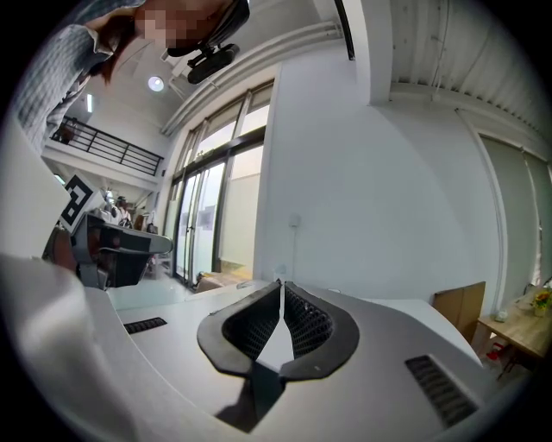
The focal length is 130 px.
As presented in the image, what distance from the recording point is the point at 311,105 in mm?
1173

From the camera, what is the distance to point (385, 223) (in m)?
0.748

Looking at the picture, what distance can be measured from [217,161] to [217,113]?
2.321 m

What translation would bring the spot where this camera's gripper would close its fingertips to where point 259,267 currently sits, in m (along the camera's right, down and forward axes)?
(-0.175, 0.361, 0.991)

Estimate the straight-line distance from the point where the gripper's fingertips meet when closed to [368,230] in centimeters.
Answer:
92.3

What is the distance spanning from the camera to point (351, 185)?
2.930 ft

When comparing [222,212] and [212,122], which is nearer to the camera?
[222,212]

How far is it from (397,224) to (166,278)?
3.904 meters

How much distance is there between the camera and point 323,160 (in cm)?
102.0

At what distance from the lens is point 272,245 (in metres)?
1.098

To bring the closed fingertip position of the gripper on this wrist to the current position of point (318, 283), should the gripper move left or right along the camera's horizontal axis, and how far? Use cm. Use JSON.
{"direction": "right", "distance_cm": 28.9}

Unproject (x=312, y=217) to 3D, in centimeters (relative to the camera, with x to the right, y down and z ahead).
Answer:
(25.2, -1.6, 98.8)

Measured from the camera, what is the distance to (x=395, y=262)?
675 mm

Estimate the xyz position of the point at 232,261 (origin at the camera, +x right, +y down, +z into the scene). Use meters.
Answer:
(-0.648, 0.561, 1.674)

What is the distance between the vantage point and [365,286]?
0.734 m

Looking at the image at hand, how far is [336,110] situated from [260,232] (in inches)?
57.28

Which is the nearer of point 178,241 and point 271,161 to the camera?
point 271,161

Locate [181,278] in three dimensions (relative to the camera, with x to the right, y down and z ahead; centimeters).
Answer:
(-205.4, 121.9, 220.7)

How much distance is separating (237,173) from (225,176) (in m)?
0.225

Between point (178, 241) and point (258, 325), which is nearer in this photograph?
point (258, 325)

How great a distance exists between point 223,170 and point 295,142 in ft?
4.667

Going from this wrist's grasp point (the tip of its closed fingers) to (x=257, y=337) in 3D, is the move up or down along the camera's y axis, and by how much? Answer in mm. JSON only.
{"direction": "down", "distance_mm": 29}

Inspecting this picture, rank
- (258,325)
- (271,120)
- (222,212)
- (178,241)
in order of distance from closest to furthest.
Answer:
(258,325), (271,120), (222,212), (178,241)

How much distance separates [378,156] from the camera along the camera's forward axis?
0.823m

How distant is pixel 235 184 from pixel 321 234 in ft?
5.132

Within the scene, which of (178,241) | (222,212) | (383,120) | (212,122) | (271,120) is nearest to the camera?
(383,120)

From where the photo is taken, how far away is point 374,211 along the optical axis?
79.4 centimetres
